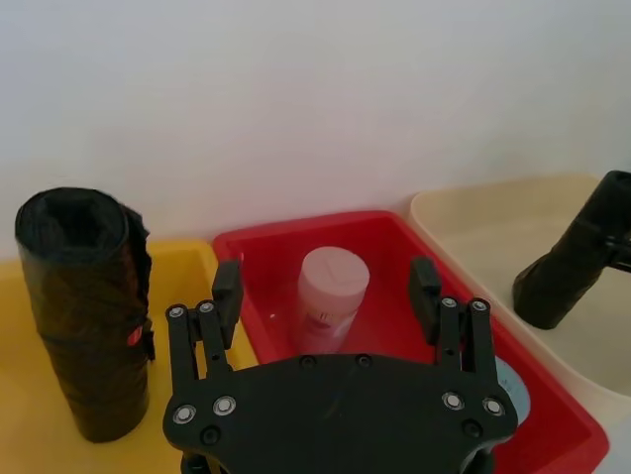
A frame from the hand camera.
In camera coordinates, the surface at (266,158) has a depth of 0.292 m.
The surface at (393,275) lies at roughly 0.405 m from the camera.
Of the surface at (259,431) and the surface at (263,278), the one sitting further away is the surface at (263,278).
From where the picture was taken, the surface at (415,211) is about 0.426 m away.
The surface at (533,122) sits 0.458 m from the camera.
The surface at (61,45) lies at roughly 0.189 m from the camera.
